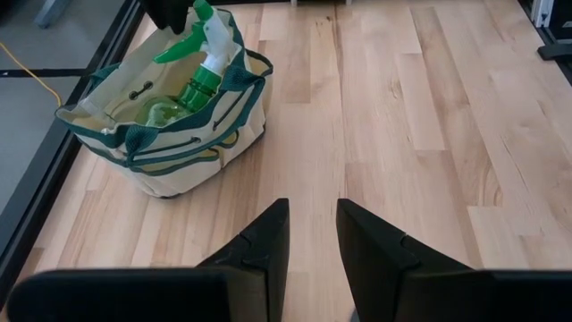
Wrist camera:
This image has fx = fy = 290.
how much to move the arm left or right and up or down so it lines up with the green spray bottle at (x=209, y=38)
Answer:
Approximately 0.088 m to the left and 0.074 m up.
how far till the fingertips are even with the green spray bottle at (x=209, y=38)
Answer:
0.210 m ahead.
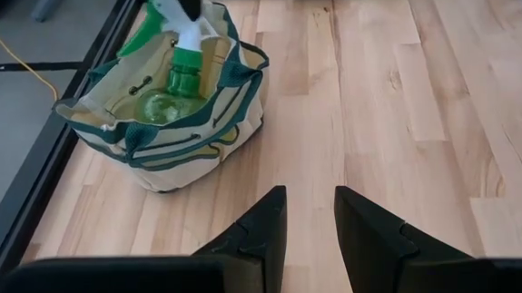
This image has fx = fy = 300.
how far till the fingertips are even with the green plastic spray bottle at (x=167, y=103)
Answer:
0.192 m ahead.
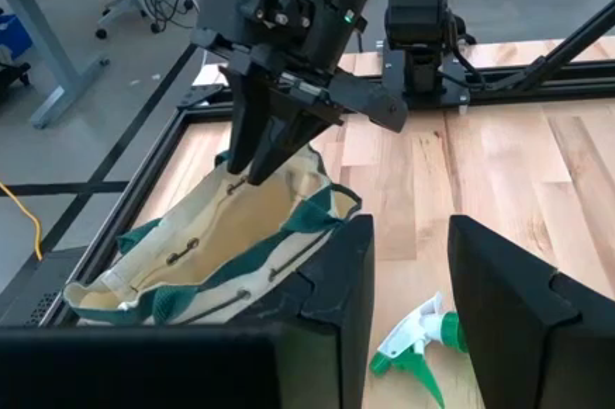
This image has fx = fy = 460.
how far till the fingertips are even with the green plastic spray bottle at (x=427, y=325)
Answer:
0.224 m ahead.
